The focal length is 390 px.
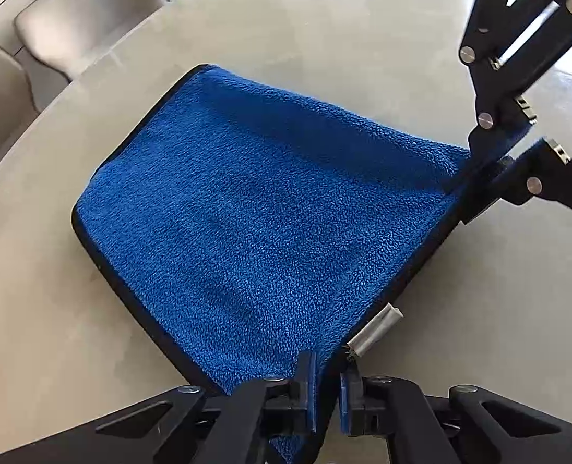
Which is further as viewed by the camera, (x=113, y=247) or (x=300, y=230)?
(x=113, y=247)

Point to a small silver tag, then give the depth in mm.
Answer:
(377, 333), 149 mm

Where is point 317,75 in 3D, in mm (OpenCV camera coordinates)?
(23, -124, 291)

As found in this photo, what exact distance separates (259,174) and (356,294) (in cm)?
11.3

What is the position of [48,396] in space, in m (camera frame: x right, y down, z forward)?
(-0.166, 0.106, 0.213)

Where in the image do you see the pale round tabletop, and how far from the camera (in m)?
[533,336], 0.145 m

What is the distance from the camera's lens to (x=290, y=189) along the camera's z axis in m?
0.23

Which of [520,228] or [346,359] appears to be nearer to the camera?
[346,359]

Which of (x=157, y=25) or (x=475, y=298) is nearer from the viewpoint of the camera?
(x=475, y=298)

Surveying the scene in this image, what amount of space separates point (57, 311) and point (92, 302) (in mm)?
39

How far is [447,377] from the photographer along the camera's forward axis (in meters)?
0.15

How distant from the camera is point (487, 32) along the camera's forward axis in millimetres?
137

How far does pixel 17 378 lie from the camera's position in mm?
232

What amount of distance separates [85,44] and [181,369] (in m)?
1.06

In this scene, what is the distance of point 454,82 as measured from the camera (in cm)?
24.3

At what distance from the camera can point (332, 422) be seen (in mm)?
147

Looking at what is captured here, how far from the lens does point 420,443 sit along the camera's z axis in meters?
0.07

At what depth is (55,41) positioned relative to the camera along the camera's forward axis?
0.82m

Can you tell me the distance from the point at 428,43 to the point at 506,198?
0.19 m
